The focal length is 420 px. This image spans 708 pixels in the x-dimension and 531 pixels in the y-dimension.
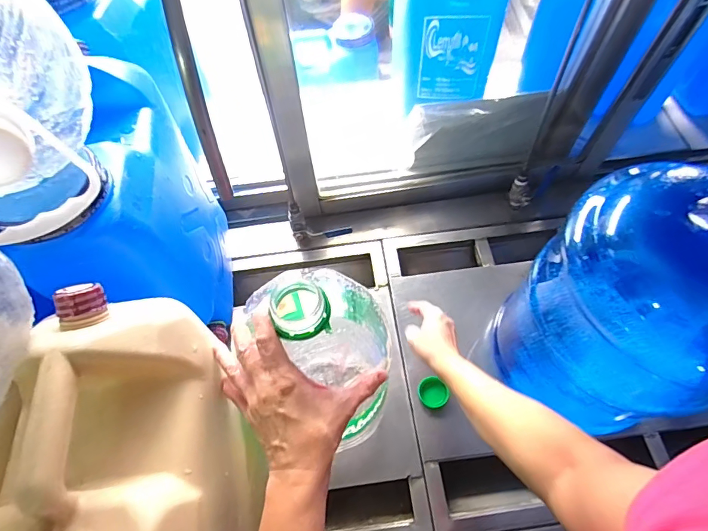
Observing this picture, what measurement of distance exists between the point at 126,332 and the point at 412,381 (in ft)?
1.65

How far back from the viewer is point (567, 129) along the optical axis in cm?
84.9

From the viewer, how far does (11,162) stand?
0.916ft

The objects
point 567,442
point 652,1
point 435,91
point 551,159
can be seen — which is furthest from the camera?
point 551,159

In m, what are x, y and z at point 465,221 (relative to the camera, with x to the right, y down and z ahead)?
(0.246, -0.097, 0.929)

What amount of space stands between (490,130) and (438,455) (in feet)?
2.10

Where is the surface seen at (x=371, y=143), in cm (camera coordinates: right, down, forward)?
(3.7, -26.6, 92.2)

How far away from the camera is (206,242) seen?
0.65 meters

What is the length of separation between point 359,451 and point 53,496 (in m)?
0.45

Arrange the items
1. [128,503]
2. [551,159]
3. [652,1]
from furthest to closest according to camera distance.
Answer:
[551,159] > [652,1] > [128,503]

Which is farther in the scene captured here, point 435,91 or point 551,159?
point 551,159

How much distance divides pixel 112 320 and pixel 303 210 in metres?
0.53

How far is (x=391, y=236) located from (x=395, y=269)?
0.286 feet

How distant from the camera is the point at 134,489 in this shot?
333 mm

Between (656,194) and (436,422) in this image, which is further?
(436,422)

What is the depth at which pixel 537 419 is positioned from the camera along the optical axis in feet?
1.48

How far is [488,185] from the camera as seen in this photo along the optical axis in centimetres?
89.1

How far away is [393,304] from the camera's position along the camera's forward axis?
812 mm

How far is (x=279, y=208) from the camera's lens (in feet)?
3.14

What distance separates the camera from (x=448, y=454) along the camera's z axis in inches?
26.92

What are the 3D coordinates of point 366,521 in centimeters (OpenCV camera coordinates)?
(2.1, 40.8, 67.2)

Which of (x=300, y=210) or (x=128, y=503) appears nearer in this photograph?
(x=128, y=503)

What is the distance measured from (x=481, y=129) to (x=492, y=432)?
0.64 m
